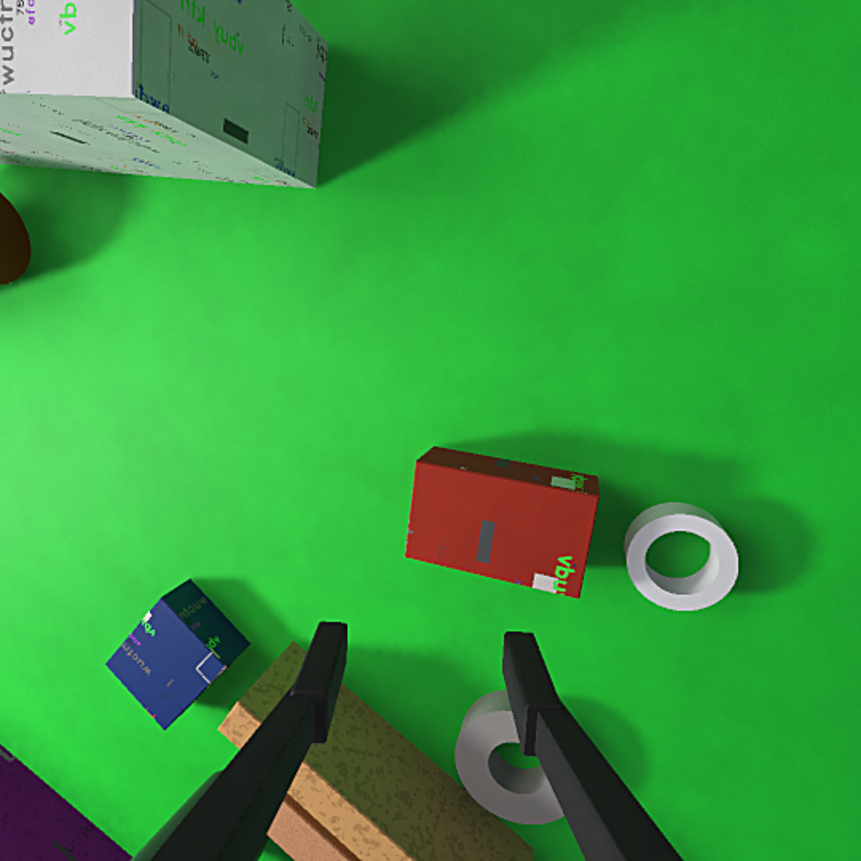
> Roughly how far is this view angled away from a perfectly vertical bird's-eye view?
18 deg
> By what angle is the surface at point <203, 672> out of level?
1 deg
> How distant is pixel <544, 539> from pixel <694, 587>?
3.1 inches
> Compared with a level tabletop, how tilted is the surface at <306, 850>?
0 deg
